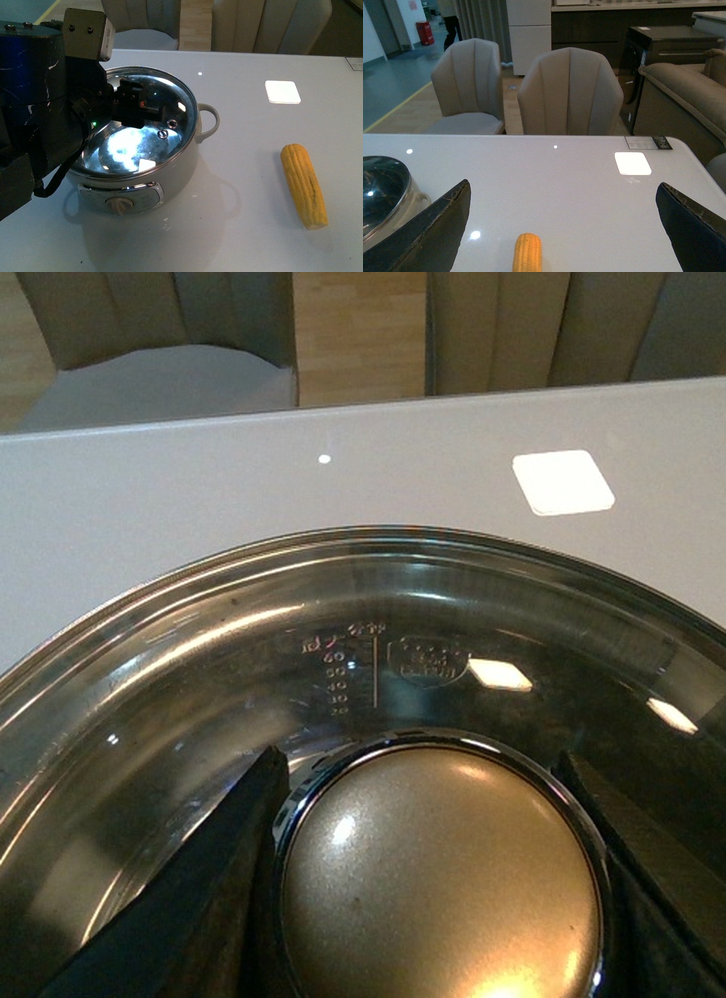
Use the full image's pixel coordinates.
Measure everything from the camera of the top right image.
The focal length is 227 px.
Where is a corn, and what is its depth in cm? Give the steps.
Pixel: (528, 251)
Endpoints: (514, 252), (541, 252)
Size in the image = 541 - 514 = 27 px
Real size ≈ 4.7 cm
Depth = focal length · real size / size in the image = 227 · 4.7 / 27 = 39.5 cm
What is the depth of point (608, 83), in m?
0.955
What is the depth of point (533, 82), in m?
0.975
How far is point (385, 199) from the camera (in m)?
0.471
